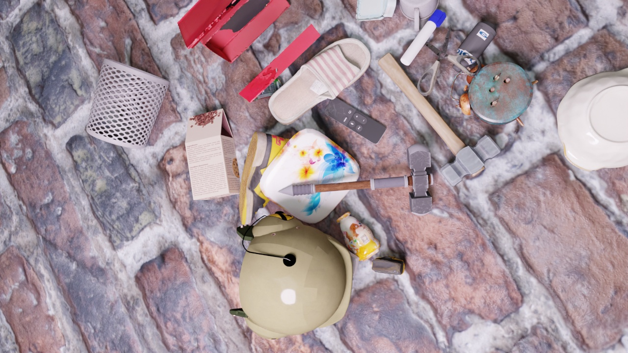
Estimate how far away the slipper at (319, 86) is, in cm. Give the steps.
Edges: (273, 116), (364, 44)
Actual size across the line of sight ~ 26.3 cm
Size in pixels = sqrt((364 - 273)**2 + (116 - 44)**2) = 116 px
Focal length ~ 450 px
Distance = focal length * actual size / size in pixels = 450 * 26.3 / 116 = 102.0 cm
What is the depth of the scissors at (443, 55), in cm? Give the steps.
Edges: (422, 95), (469, 53)
Actual size across the line of sight ~ 13.0 cm
Size in pixels = sqrt((469 - 422)**2 + (95 - 53)**2) = 63 px
Distance = focal length * actual size / size in pixels = 450 * 13.0 / 63 = 92.9 cm
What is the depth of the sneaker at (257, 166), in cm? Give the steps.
Edges: (271, 134), (242, 224)
Actual size across the line of sight ~ 21.9 cm
Size in pixels = sqrt((271 - 242)**2 + (224 - 134)**2) = 95 px
Distance = focal length * actual size / size in pixels = 450 * 21.9 / 95 = 103.7 cm
